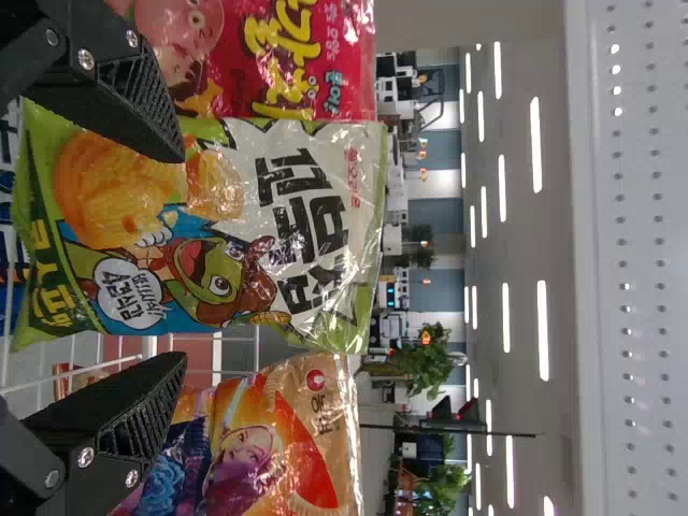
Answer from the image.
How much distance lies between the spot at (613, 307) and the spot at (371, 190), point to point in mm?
193
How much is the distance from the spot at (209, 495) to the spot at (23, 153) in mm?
223
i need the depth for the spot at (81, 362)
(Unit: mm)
315
